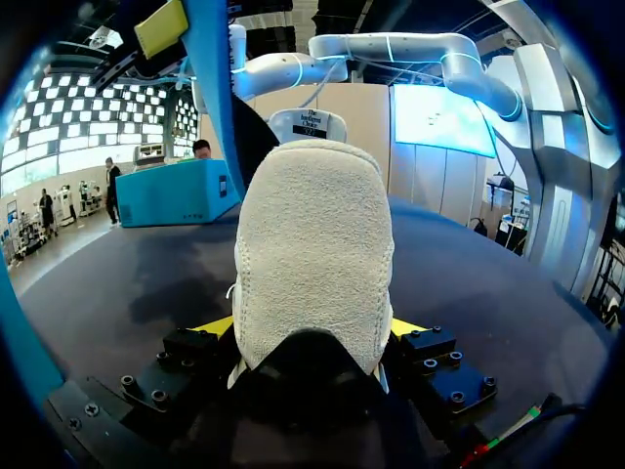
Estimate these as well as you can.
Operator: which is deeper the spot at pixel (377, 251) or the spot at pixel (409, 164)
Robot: spot at pixel (409, 164)
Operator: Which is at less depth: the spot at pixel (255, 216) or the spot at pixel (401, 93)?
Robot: spot at pixel (255, 216)
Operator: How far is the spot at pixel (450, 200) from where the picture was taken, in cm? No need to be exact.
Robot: 218
